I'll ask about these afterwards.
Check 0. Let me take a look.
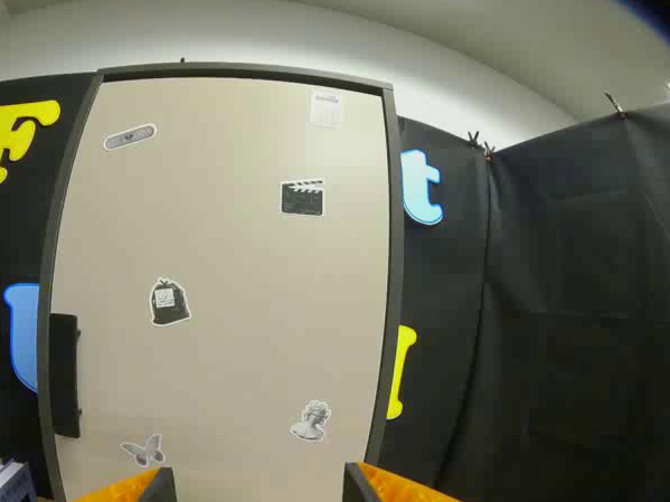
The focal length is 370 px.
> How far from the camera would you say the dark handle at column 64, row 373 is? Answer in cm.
About 27.8 cm
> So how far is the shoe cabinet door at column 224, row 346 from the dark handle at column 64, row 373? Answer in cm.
About 17.8 cm
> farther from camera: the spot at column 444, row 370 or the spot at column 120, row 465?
The spot at column 444, row 370
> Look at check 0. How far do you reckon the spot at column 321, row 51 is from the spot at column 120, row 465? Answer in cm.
About 133.2 cm
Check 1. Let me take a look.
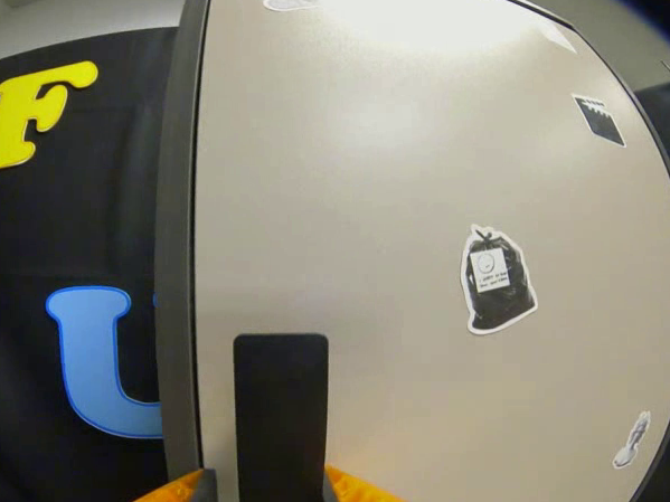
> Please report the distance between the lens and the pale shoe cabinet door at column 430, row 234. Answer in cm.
About 15.7 cm
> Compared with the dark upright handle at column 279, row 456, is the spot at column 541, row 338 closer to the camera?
No
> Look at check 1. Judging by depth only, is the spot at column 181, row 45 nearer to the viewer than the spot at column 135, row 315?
Yes
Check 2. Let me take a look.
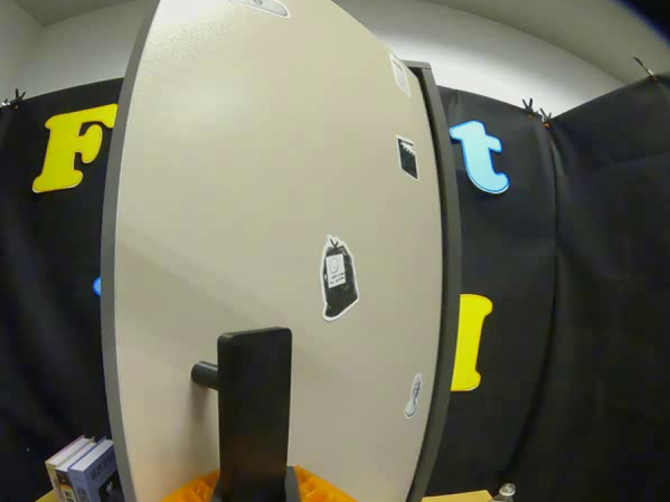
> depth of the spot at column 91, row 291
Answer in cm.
About 76.2 cm
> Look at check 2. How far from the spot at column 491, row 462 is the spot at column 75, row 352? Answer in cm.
About 124.9 cm
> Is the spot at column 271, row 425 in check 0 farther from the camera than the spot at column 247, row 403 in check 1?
Yes
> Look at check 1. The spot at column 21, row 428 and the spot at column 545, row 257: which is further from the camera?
The spot at column 21, row 428
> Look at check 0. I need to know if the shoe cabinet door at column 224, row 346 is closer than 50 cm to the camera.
Yes
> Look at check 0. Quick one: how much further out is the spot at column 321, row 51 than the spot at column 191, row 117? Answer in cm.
About 70.8 cm
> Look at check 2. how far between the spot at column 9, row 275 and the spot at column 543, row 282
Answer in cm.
About 148.6 cm
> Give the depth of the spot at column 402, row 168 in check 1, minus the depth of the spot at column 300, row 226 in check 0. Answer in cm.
-21.1 cm
